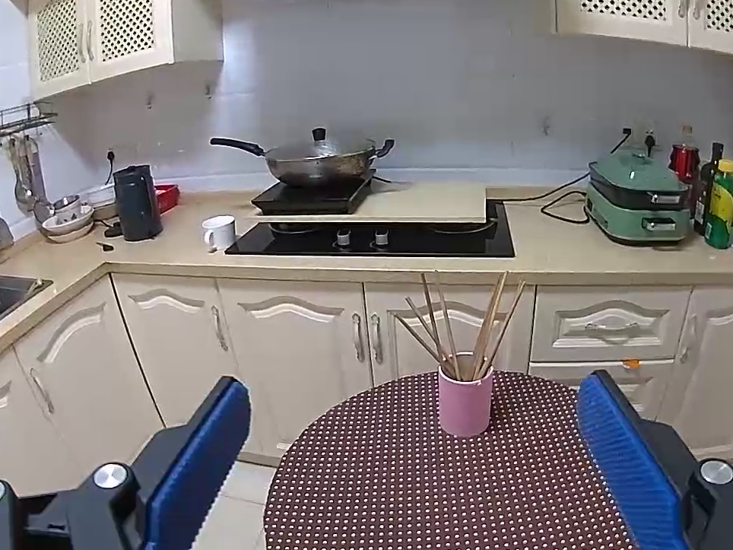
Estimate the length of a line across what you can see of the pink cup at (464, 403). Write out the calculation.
Actual size ≈ 7.8 cm
Edges: (438, 403), (491, 403)
Apparent size = 491 − 438 = 53 px
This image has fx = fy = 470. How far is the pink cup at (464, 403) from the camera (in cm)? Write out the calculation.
Distance from the camera = focal length × actual size ÷ apparent size = 470 × 7.8 ÷ 53 = 69.2 cm
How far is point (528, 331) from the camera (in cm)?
108.3
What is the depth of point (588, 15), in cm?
101.0
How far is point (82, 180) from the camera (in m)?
1.595
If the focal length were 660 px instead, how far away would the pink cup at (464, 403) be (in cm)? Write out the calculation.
Distance from the camera = focal length × actual size ÷ apparent size = 660 × 7.8 ÷ 53 = 97.1 cm
